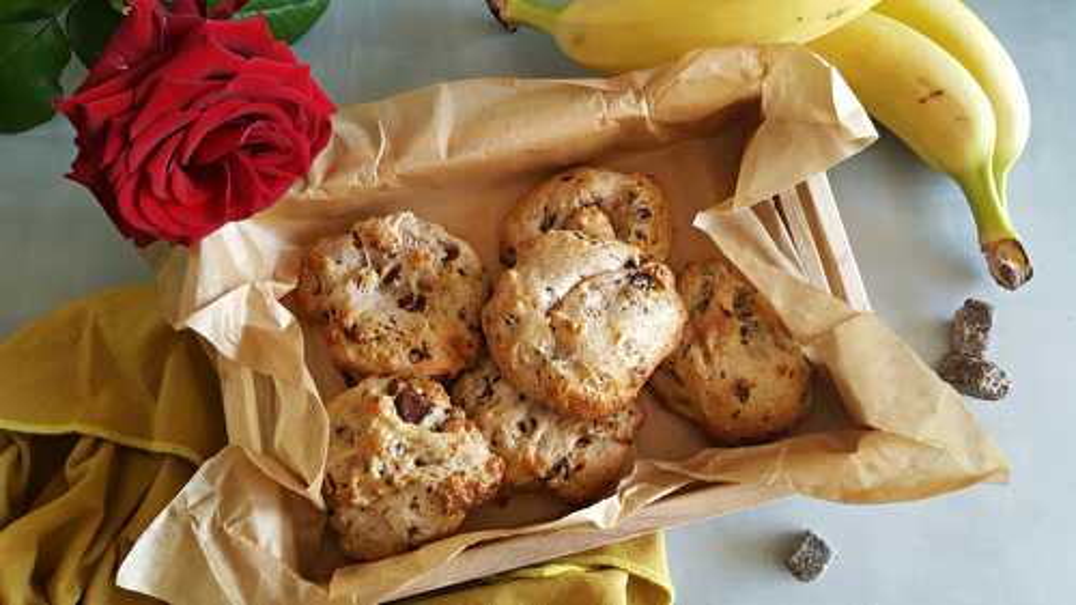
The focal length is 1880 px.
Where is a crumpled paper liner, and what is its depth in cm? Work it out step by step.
Pixel: (468, 190)
Edges: (132, 552), (868, 138)
Span in pixels = sqrt((868 - 132)**2 + (552 - 138)**2) = 844 px
Actual span ~ 26.6 cm
Depth = focal length * actual span / span in pixels = 1880 * 26.6 / 844 = 59.3 cm
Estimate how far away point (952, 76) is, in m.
0.63
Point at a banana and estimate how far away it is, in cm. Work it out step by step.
Pixel: (932, 119)
Edges: (861, 16), (1031, 272)
Span in pixels = sqrt((1031 - 861)**2 + (272 - 16)**2) = 307 px
Actual span ~ 10.4 cm
Depth = focal length * actual span / span in pixels = 1880 * 10.4 / 307 = 63.7 cm
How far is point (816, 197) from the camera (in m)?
0.61
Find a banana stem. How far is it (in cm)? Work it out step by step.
Pixel: (997, 231)
Edges: (973, 171), (1018, 287)
Span in pixels = sqrt((1018 - 973)**2 + (287 - 171)**2) = 124 px
Actual span ~ 4.2 cm
Depth = focal length * actual span / span in pixels = 1880 * 4.2 / 124 = 63.7 cm
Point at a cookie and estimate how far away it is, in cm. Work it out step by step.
Pixel: (582, 321)
Edges: (485, 332), (683, 308)
Span in pixels = sqrt((683 - 485)**2 + (332 - 308)**2) = 199 px
Actual span ~ 6.2 cm
Depth = focal length * actual span / span in pixels = 1880 * 6.2 / 199 = 58.6 cm
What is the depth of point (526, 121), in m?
0.61
